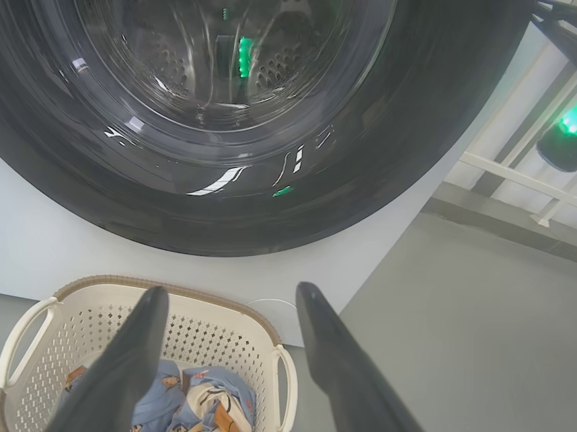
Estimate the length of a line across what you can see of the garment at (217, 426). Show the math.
Actual span ≈ 9.8 cm
Edges: (171, 421), (251, 430)
Span in pixels = sqrt((251 - 171)^2 + (430 - 421)^2) = 81 px
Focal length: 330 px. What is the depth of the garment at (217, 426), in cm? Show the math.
Depth = focal length * actual span / span in pixels = 330 * 9.8 / 81 = 39.9 cm
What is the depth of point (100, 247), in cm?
42.8
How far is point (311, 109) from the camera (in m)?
0.336
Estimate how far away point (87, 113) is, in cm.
31.2
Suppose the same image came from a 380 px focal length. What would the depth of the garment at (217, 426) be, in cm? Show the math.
Depth = focal length * actual span / span in pixels = 380 * 9.8 / 81 = 46.0 cm
